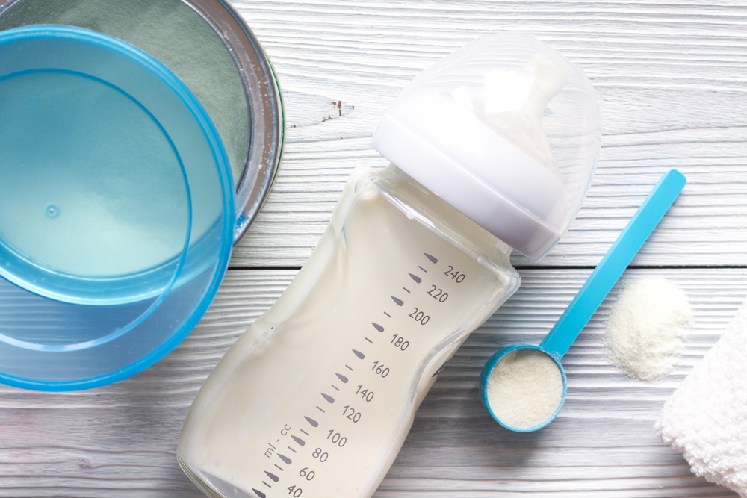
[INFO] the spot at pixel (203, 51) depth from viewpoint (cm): 22
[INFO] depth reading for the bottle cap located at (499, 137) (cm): 18
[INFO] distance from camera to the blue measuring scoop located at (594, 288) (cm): 24
